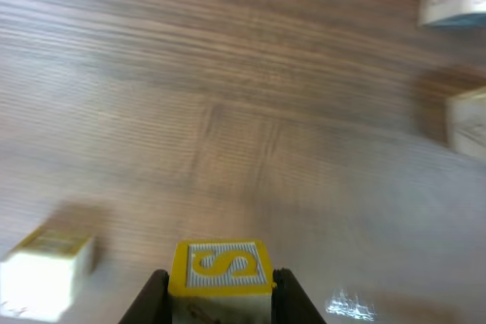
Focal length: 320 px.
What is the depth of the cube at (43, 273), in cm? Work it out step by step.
True size ≈ 4.5 cm
Opposite edges: (38, 319), (49, 228)
Apparent size = sqrt((49 - 38)^2 + (319 - 228)^2) = 92 px
Distance = focal length * true size / apparent size = 320 * 4.5 / 92 = 15.7 cm
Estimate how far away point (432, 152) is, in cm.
16.5
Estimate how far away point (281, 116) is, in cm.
15.7
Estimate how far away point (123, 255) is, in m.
0.175
